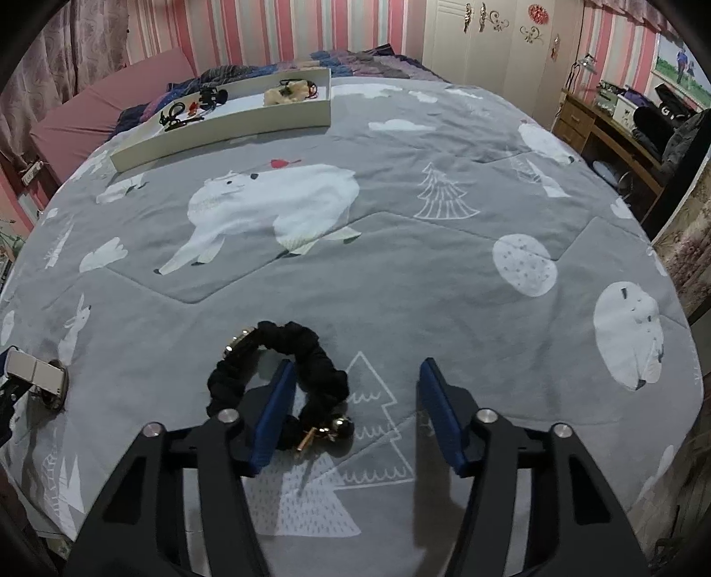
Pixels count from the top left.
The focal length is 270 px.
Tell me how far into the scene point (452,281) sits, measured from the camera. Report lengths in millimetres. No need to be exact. 158 mm.
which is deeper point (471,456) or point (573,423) Point (573,423).
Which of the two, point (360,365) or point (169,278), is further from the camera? Point (169,278).
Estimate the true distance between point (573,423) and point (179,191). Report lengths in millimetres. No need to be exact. 363 mm.
